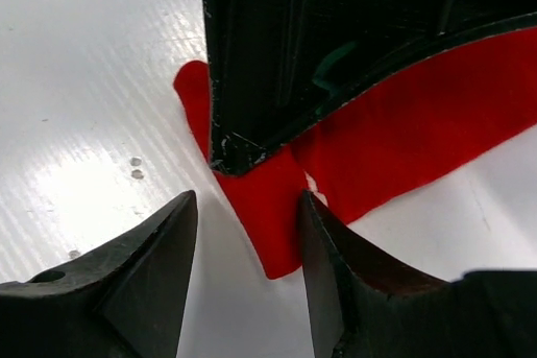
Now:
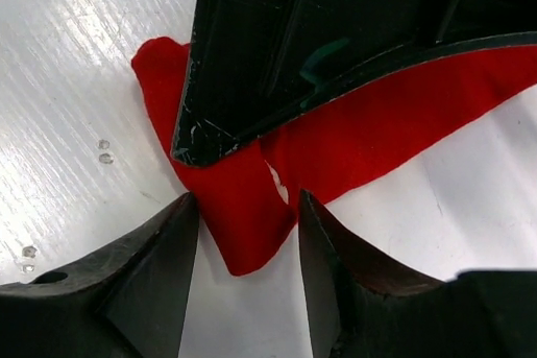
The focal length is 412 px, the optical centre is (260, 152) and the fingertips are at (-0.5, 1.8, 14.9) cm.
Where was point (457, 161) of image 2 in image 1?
[530, 165]
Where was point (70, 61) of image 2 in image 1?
[111, 89]
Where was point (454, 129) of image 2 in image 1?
[519, 131]
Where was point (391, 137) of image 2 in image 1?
[443, 142]
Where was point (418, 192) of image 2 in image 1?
[478, 199]
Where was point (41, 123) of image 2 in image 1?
[83, 145]
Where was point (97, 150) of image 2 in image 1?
[130, 167]
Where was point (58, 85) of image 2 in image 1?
[99, 111]
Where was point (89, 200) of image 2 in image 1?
[122, 212]
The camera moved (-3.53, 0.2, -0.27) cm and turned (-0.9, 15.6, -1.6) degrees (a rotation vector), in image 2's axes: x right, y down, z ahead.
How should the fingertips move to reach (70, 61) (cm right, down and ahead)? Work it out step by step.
In image 1: (111, 89)
Lens distortion: small
Without the rotation = (111, 89) rotated by (0.9, -15.6, 1.6) degrees = (-32, 66)
Disparity in x = -32 - 70 = -102 px
Pixels from centre = -32 - 260 = -292 px
Depth = (focal length * move right - pixels from centre * move ahead) / disparity = (412 * (-3.53) - (-292) * (-0.27)) / (-102) = (-1454.36 - 78.84) / (-102) = -1533.2 / (-102) = 15.0 cm
Right of the camera = (x - centre x) * depth / focal length = (70 - 260) * 15.0 / 412 = -6.9 cm
Down from the camera = (y - centre y) * depth / focal length = (61 - 152) * 15.0 / 412 = -3.3 cm
Offset = (right, down, depth) - fingertips = (-6.9, -3.3, 15.0) - (-0.5, 1.8, 14.9) = (-6.4, -5.1, 0.1) cm
Between the fingers? no
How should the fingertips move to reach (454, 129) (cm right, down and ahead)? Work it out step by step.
In image 1: (519, 131)
Lens distortion: small
Without the rotation = (519, 131) rotated by (0.9, -15.6, 1.6) degrees = (383, 132)
Disparity in x = 383 - 454 = -71 px
Pixels from centre = 383 - 260 = 123 px
Depth = (focal length * move right - pixels from centre * move ahead) / disparity = (412 * (-3.53) - 123 * (-0.27)) / (-71) = (-1454.36 - (-33.21)) / (-71) = -1421.15 / (-71) = 20.0 cm
Right of the camera = (x - centre x) * depth / focal length = (454 - 260) * 20.0 / 412 = 9.4 cm
Down from the camera = (y - centre y) * depth / focal length = (129 - 152) * 20.0 / 412 = -1.1 cm
Offset = (right, down, depth) - fingertips = (9.4, -1.1, 20.0) - (-0.5, 1.8, 14.9) = (9.9, -2.9, 5.1) cm
Between the fingers? no
